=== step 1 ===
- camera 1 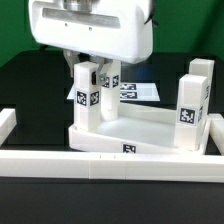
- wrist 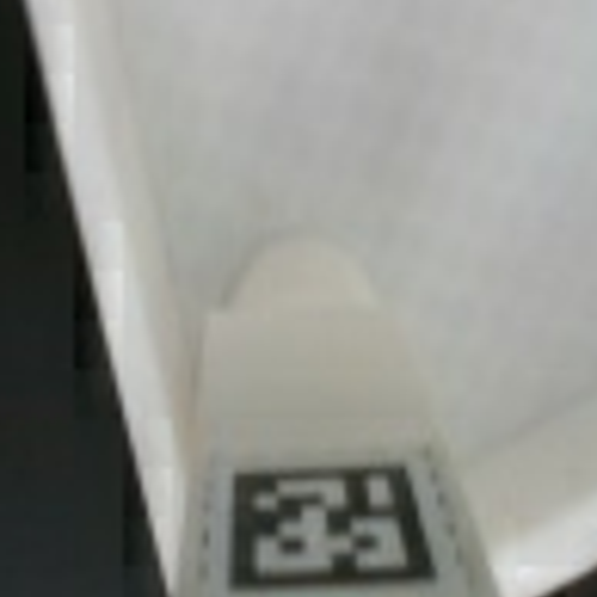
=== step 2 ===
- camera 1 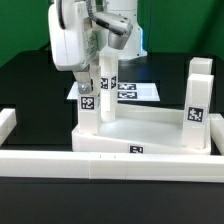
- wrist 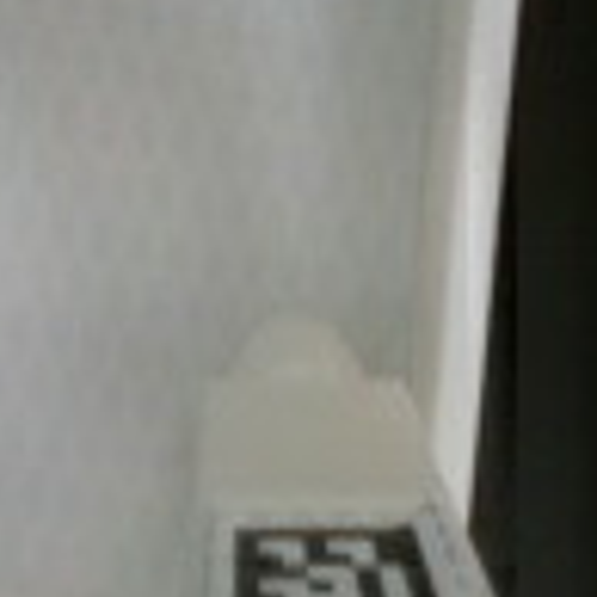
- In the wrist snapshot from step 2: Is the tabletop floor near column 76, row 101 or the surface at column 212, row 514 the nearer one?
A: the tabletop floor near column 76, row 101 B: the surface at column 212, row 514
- B: the surface at column 212, row 514
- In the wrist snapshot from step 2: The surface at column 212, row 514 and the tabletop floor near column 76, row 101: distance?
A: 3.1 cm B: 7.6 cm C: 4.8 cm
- B: 7.6 cm
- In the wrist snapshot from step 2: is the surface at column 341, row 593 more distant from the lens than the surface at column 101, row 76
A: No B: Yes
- A: No
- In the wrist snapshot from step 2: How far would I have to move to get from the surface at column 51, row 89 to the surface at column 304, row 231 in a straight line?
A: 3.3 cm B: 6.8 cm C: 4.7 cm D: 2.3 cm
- C: 4.7 cm
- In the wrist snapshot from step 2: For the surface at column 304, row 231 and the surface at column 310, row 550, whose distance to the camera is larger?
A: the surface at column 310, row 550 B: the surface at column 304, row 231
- B: the surface at column 304, row 231
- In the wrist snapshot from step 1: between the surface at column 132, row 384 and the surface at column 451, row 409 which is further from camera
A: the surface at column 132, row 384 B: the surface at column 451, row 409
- B: the surface at column 451, row 409
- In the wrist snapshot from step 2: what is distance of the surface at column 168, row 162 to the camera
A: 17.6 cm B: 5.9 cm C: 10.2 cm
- A: 17.6 cm
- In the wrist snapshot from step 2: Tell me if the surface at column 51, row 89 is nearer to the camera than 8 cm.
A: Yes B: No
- B: No
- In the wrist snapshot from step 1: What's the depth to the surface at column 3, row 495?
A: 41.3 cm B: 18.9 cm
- B: 18.9 cm
